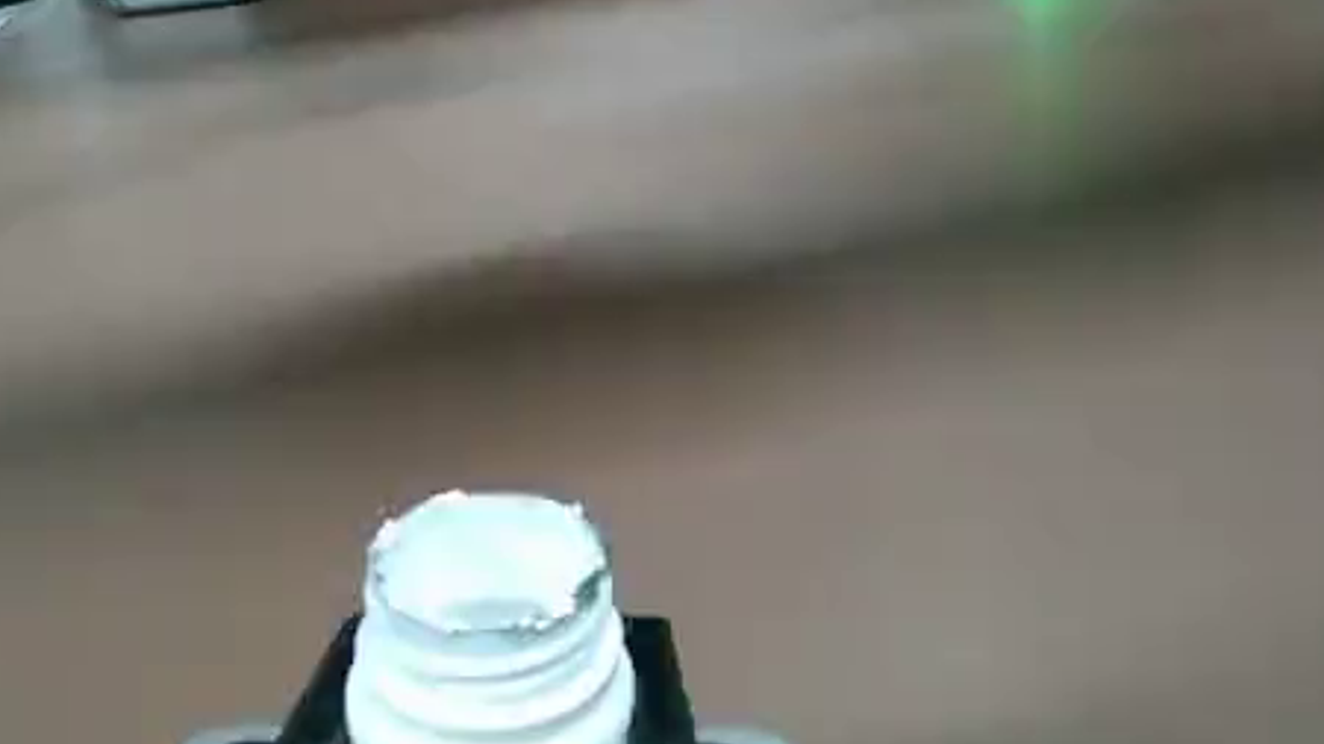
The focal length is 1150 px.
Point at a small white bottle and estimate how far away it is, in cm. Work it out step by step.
Location: (489, 698)
Edges: (354, 742), (625, 742)
Size in the image = 625 - 354 = 271 px
Actual size ~ 2.8 cm
Distance = focal length * actual size / size in the image = 1150 * 2.8 / 271 = 11.9 cm
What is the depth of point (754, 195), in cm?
45.9
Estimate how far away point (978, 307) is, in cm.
35.5
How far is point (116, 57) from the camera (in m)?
0.916
